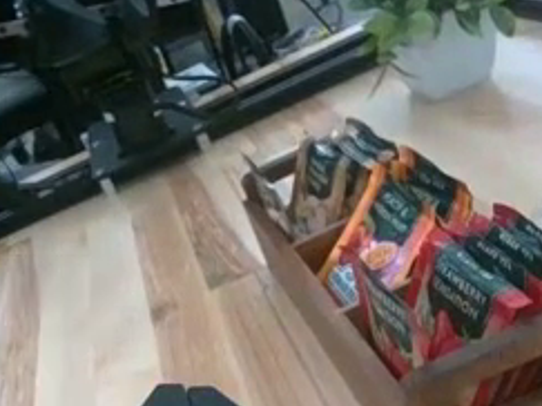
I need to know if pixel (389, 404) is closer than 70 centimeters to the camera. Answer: yes
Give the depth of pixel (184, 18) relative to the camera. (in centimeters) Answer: 60.6
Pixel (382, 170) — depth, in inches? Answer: 15.8
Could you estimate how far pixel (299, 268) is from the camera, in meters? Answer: 0.394
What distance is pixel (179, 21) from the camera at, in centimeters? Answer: 60.5
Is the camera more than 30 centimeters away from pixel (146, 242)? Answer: yes
